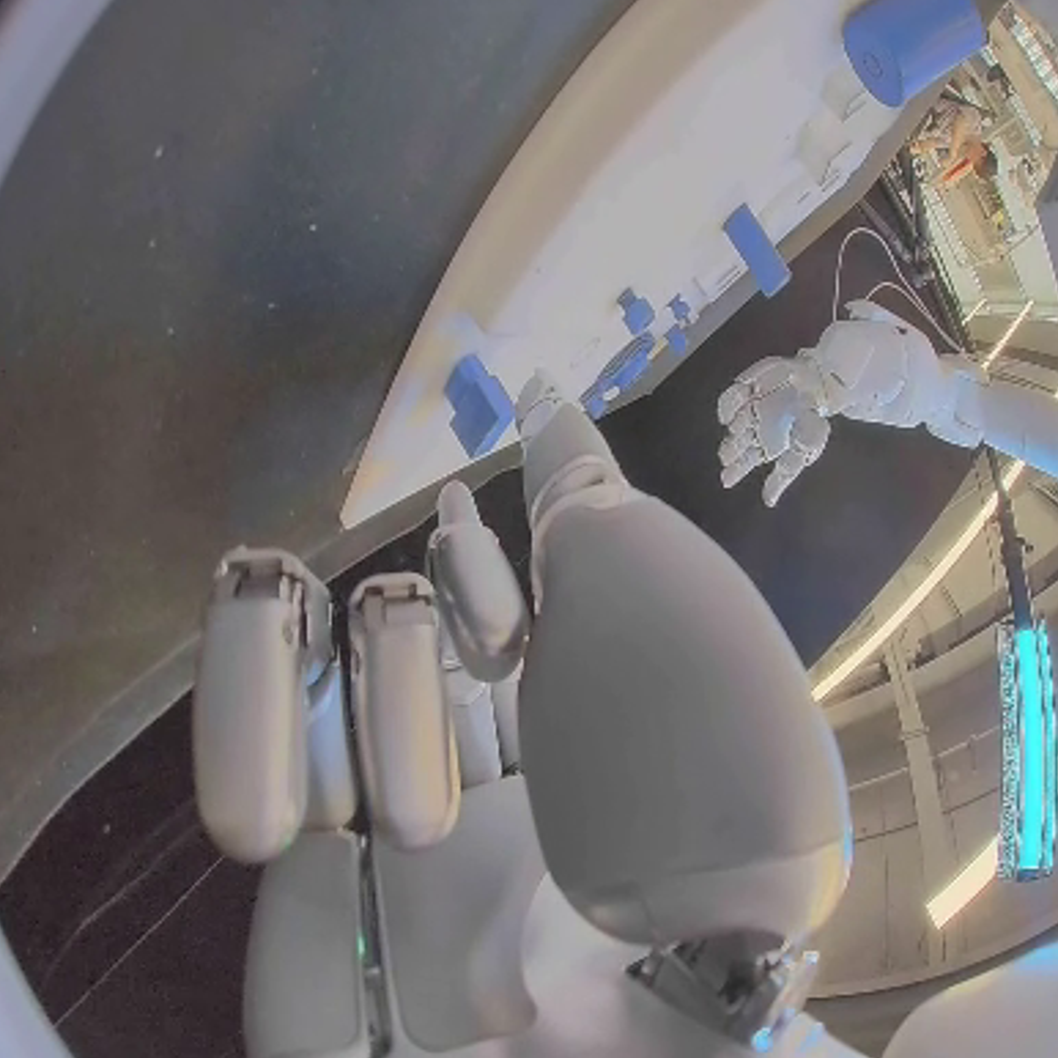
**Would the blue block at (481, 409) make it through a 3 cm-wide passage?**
Yes.

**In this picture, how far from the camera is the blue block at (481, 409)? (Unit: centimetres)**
12.3 cm.

